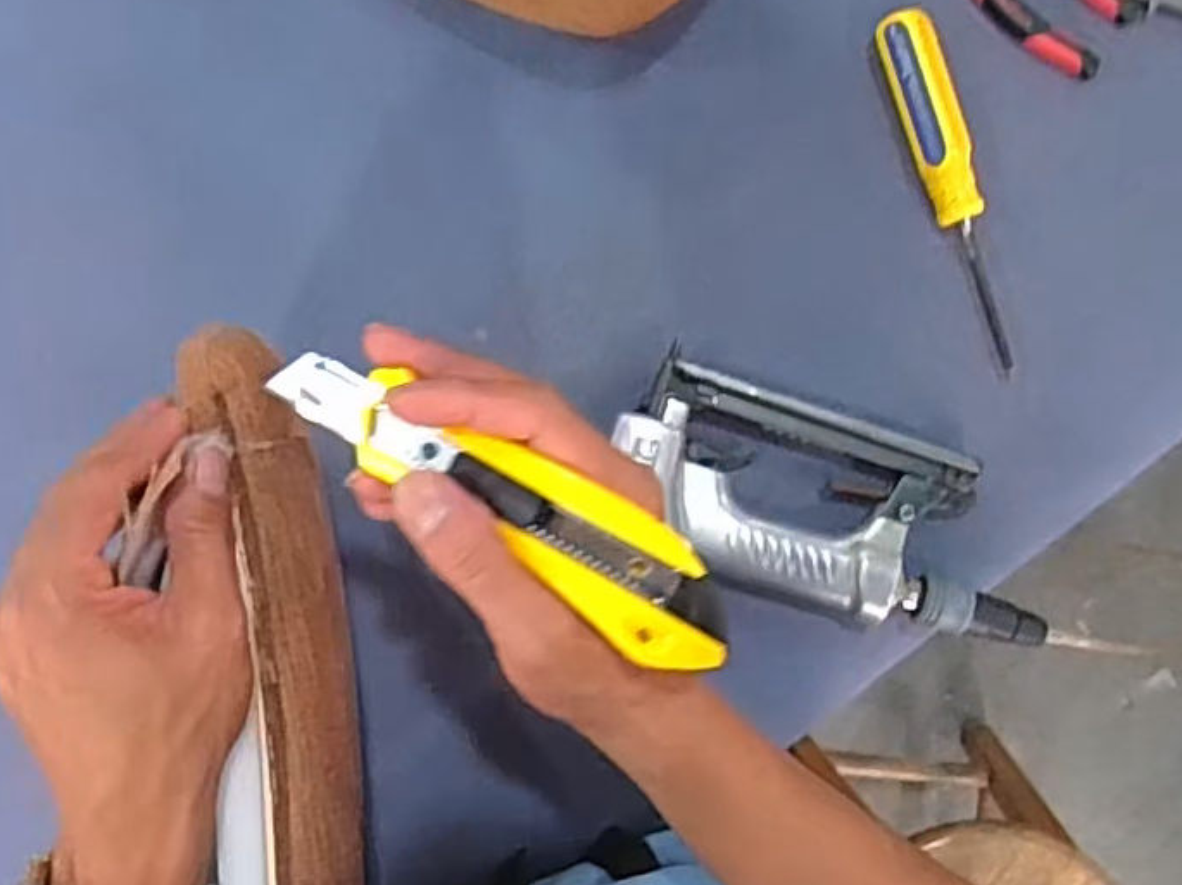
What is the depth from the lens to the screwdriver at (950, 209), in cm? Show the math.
Edges: (893, 10), (1012, 371)
Actual size parallel to the image plane ≈ 20.5 cm
Apparent size = √((1012 − 893)² + (371 − 10)²) = 380 px
Focal length ≈ 1030 px
Depth = focal length × actual size / apparent size = 1030 × 20.5 / 380 = 55.6 cm
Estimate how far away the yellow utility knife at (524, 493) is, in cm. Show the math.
Edges: (305, 353), (728, 656)
Actual size parallel to the image plane ≈ 15.9 cm
Apparent size = √((728 − 305)² + (656 − 353)²) = 520 px
Depth = focal length × actual size / apparent size = 1030 × 15.9 / 520 = 31.5 cm
